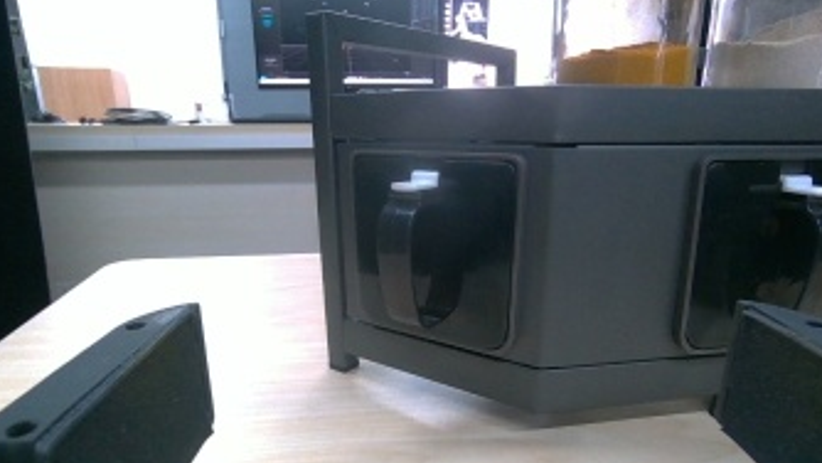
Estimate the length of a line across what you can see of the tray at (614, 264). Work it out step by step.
Actual span ~ 15.5 cm
Opposite edges: (589, 411), (631, 86)
Apparent span = sqrt((631 - 589)**2 + (411 - 86)**2) = 328 px
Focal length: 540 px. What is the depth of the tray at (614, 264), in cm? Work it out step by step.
Distance from the camera = focal length * actual span / apparent span = 540 * 15.5 / 328 = 25.5 cm
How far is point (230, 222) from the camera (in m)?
1.571
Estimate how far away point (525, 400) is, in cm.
26.7
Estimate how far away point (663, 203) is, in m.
0.249
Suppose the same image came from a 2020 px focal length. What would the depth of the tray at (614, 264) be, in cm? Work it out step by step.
Distance from the camera = focal length * actual span / apparent span = 2020 * 15.5 / 328 = 95.5 cm
